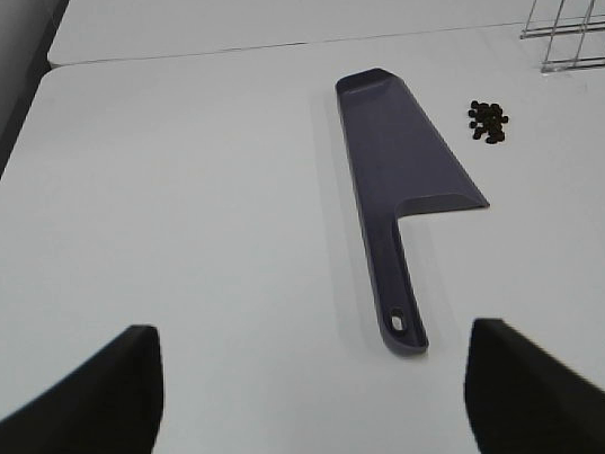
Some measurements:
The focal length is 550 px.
pixel (482, 445)-pixel (294, 55) closer to camera: Pixel (482, 445)
pixel (451, 255) range from camera: 0.45 m
less depth (pixel (37, 1) vs pixel (553, 408)): Pixel (553, 408)
estimated depth of pixel (250, 377): 0.39 m
pixel (398, 157) z distance from camera: 0.52 m
